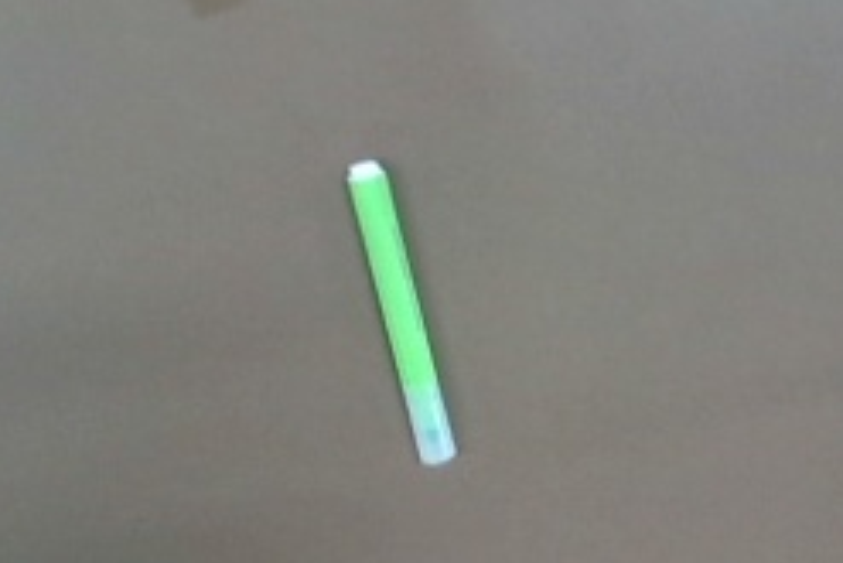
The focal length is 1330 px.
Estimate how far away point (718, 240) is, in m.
0.57
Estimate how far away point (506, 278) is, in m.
0.57
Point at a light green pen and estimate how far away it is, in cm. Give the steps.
Location: (363, 182)
Edge pixels: (363, 161), (440, 462)
Size in the image = √((440 - 363)² + (462 - 161)²) = 311 px
Actual size ≈ 13.5 cm
Distance = focal length · actual size / size in the image = 1330 · 13.5 / 311 = 57.7 cm
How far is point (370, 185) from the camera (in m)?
0.55
